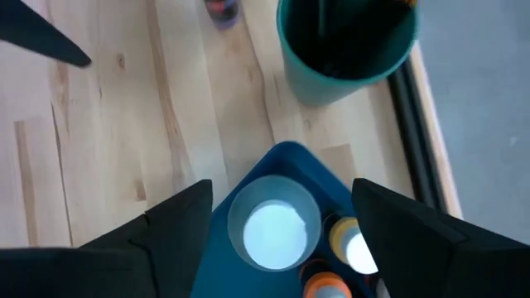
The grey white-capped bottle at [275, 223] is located 16 mm from the end effector's fingertips.
